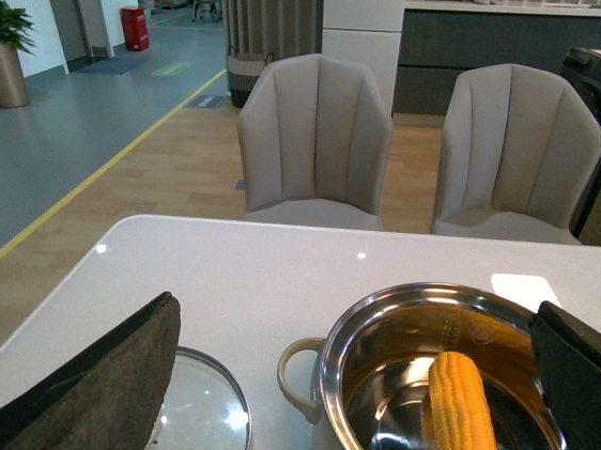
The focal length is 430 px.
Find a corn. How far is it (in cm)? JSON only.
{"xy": [464, 413], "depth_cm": 33.6}
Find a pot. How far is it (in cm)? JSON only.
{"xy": [342, 332], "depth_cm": 38.9}
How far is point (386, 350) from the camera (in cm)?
43.4
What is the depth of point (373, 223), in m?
1.369
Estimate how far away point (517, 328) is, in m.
0.410
